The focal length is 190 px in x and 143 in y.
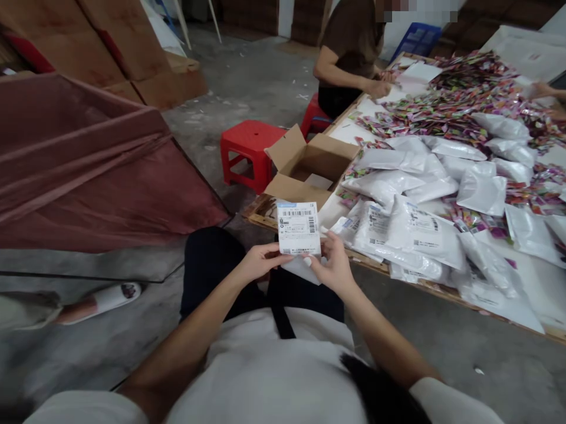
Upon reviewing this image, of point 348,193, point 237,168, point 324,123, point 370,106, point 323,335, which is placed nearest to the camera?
point 323,335

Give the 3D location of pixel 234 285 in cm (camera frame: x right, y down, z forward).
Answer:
(-7.9, 16.0, 31.3)

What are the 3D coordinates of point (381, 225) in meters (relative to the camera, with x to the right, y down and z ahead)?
(0.227, 0.041, 0.411)

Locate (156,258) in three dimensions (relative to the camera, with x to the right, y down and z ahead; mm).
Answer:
(-680, 334, 1055)

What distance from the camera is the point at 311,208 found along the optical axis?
0.356 m

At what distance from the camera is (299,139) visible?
17.90 inches

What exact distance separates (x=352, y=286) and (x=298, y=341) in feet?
0.424

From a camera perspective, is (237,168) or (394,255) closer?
(394,255)

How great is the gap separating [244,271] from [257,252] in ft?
0.150

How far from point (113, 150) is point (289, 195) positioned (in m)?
0.431

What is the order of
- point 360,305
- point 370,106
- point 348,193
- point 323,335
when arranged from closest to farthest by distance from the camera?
point 360,305
point 323,335
point 348,193
point 370,106

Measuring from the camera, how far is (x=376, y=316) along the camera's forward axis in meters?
0.279

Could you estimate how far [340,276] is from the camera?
0.973 ft

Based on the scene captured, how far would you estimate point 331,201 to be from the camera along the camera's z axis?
21.48 inches

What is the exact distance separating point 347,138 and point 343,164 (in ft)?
1.233

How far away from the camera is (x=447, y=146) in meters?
0.607

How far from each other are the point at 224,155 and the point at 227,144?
10.7 cm

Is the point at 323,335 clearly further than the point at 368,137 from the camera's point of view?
No

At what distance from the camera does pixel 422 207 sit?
56.1cm

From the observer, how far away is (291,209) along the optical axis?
0.359m

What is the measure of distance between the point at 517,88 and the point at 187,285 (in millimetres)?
1722

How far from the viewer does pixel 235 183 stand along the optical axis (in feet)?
4.057

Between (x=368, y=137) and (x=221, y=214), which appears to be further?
(x=221, y=214)
